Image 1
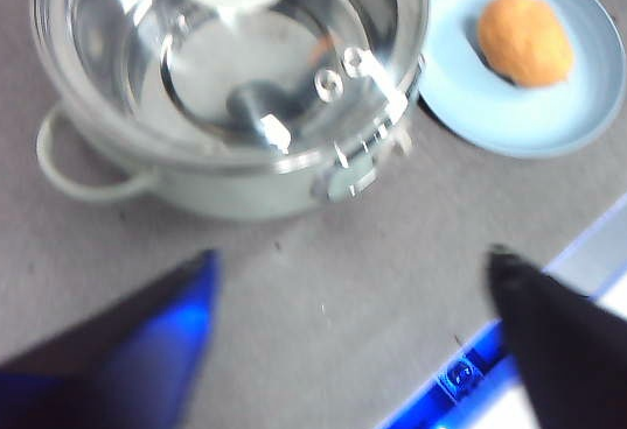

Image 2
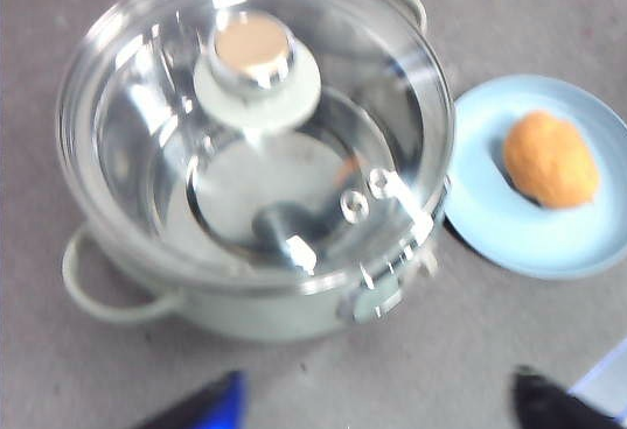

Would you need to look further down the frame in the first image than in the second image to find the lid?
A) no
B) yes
A
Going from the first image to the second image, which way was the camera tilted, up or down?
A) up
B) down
A
